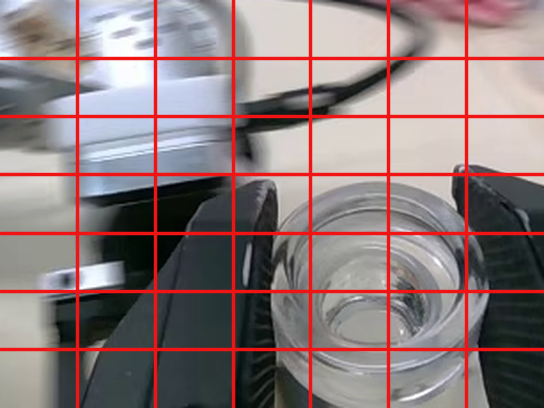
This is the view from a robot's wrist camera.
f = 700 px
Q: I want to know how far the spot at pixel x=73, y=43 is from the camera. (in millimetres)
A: About 258mm.
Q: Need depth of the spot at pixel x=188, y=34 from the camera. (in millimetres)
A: About 258mm from the camera.
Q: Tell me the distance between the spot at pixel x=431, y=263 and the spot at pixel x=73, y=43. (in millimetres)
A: Around 204mm, point to point.
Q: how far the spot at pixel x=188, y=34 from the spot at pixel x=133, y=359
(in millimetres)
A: They're about 209mm apart.
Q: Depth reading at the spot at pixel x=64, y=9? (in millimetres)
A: Its depth is about 266mm.
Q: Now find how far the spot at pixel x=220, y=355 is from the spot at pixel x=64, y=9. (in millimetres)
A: The distance is about 234mm.
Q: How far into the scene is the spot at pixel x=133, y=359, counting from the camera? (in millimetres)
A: That's 65mm.
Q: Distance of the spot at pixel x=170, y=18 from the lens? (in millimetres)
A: About 261mm from the camera.
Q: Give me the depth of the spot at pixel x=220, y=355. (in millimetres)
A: I'd estimate 63mm.
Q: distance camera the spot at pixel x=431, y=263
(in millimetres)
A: Roughly 91mm from the viewpoint.
